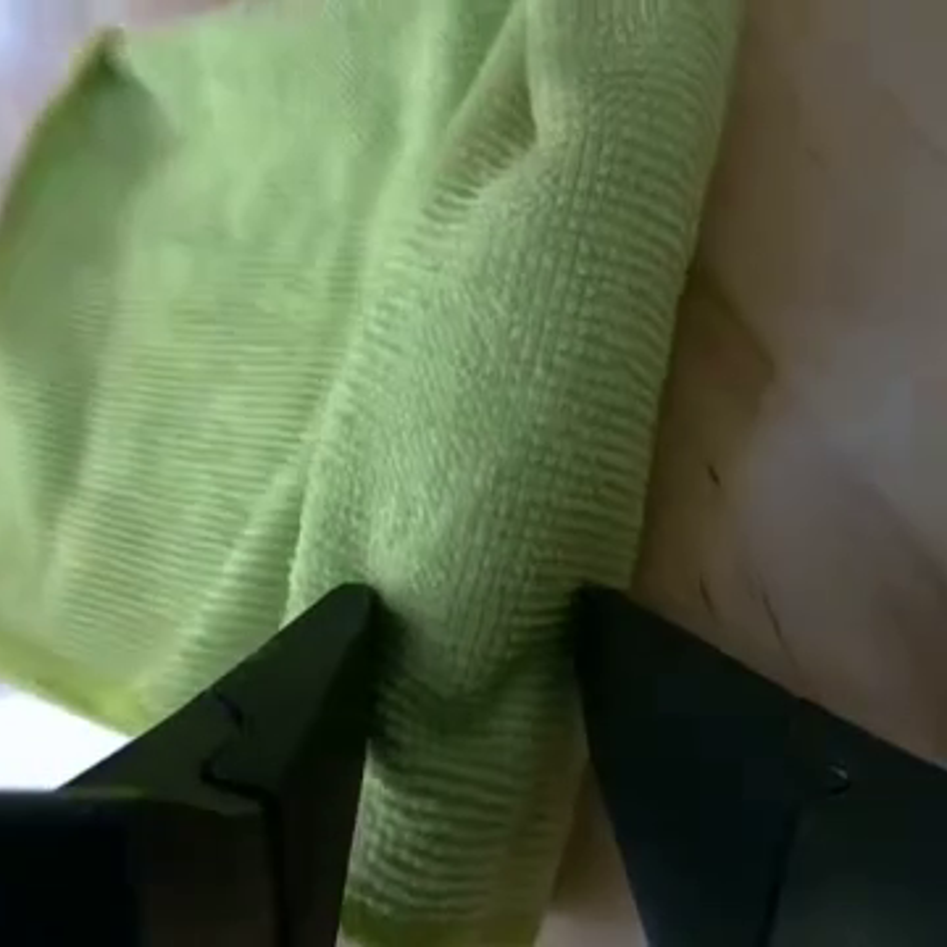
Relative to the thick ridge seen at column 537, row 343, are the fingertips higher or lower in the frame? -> In the frame, the fingertips appear lower than the thick ridge seen at column 537, row 343.
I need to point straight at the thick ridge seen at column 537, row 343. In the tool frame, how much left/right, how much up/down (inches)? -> The sideways and vertical offset from the gripper's axis to the thick ridge seen at column 537, row 343 is 0.2 in right and 1.4 in up.
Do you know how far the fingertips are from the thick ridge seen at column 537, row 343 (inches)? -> The Euclidean distance from the gripper fingertips to the thick ridge seen at column 537, row 343 is 1.5 in.
